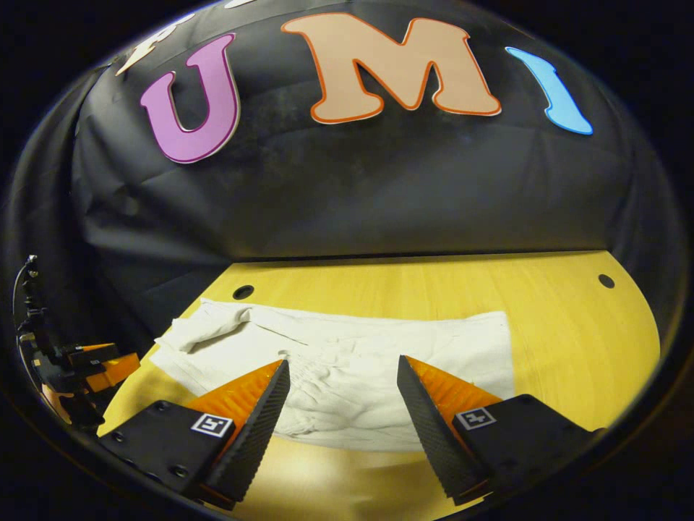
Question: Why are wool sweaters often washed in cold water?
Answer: To keep them from shrinking

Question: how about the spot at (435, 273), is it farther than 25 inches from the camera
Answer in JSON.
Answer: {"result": false}

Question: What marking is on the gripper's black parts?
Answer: Each has a small square black-and-white marker.

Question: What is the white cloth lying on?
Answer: A light wooden table

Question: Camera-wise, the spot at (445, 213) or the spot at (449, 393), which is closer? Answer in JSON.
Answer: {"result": "spot at (449, 393)"}

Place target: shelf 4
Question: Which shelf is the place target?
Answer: Shelf 4

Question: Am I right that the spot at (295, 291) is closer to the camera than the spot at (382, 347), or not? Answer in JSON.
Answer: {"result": false}

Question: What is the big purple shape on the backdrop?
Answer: Letter

